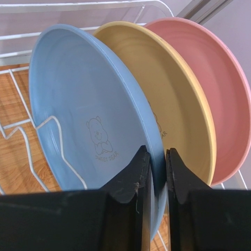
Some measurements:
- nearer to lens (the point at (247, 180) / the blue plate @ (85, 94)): the blue plate @ (85, 94)
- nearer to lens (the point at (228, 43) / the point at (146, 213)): the point at (146, 213)
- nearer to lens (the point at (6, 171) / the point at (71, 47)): the point at (71, 47)
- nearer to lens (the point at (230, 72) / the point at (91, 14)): the point at (230, 72)
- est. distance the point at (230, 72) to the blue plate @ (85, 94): 12.3 centimetres
